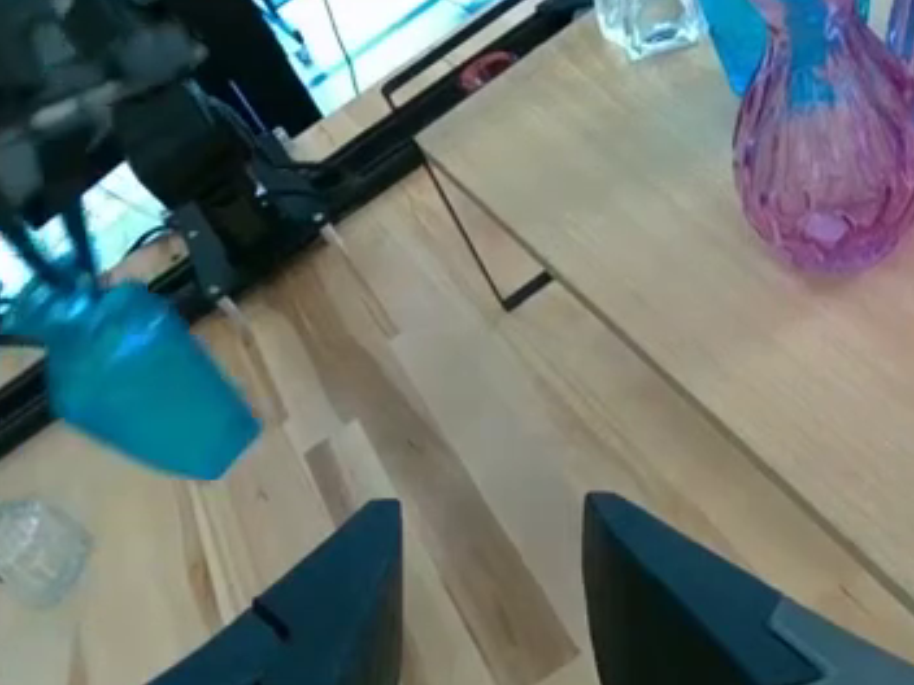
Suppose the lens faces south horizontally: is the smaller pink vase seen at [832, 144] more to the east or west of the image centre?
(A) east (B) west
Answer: B
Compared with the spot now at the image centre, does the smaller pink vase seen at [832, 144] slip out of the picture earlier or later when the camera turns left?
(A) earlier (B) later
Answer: A
